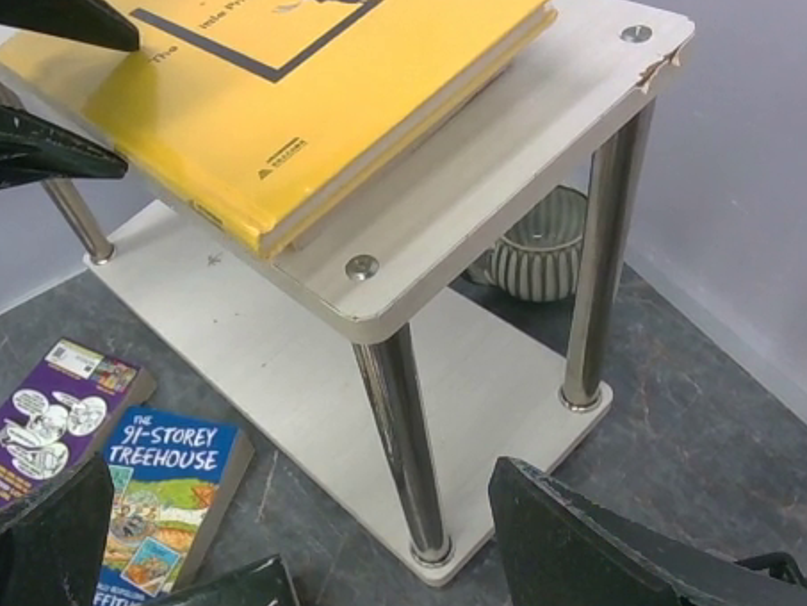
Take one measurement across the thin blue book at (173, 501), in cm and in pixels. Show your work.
Physical size ≈ 15.6 cm
Opposite edges: (167, 591), (180, 416)
Size in the image = √((180 - 167)² + (591 - 416)²) = 175 px
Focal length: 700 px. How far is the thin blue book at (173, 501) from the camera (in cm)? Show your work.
Depth = focal length × physical size / size in the image = 700 × 15.6 / 175 = 62.4 cm
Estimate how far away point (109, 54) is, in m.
0.303
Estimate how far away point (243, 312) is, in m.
0.636
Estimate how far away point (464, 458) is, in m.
0.507
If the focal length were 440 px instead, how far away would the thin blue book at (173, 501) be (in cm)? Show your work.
Depth = focal length × physical size / size in the image = 440 × 15.6 / 175 = 39.2 cm
